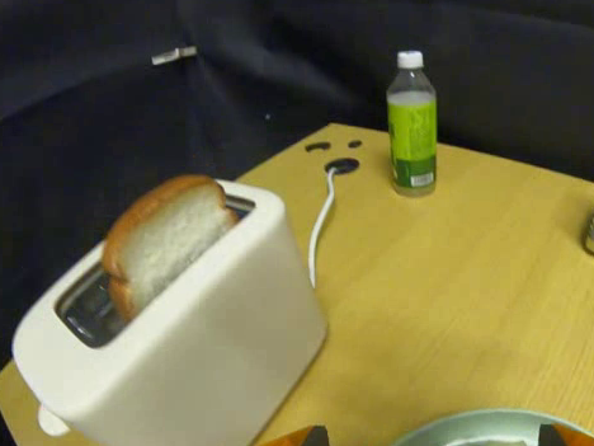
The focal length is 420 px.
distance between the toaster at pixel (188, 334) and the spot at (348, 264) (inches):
10.5
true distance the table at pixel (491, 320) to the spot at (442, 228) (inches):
6.7
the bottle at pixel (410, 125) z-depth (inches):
19.0
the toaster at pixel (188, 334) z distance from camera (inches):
8.5
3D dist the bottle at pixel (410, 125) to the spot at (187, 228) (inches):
13.3
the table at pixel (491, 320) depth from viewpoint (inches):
13.4
